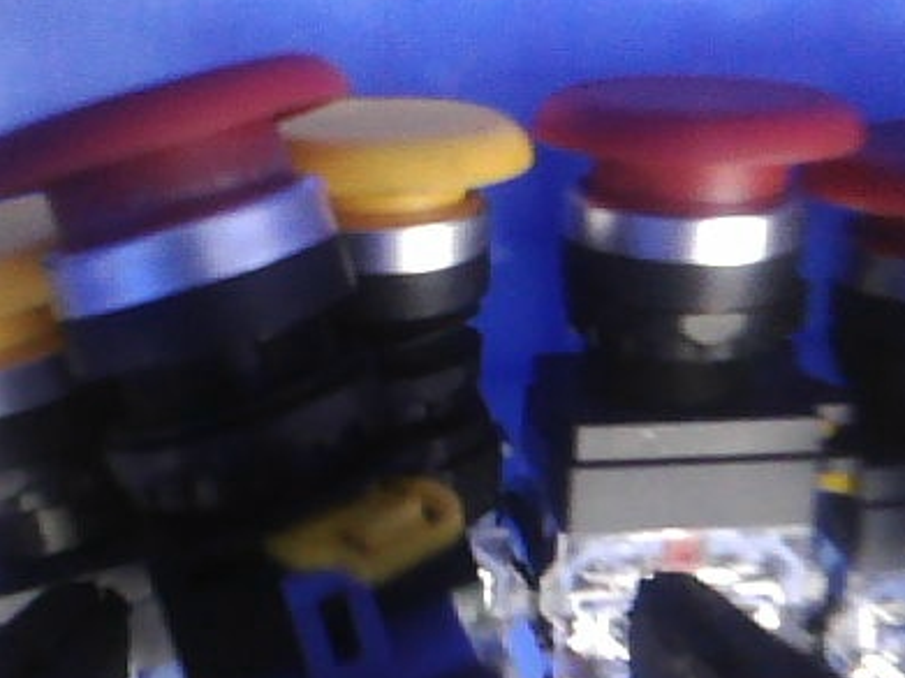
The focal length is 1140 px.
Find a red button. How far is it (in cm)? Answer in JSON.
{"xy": [686, 144], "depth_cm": 12.7}
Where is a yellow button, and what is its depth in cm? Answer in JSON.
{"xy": [399, 160], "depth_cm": 12.3}
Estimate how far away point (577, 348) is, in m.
0.167
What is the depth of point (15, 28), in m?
0.144
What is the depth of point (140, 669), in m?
0.134
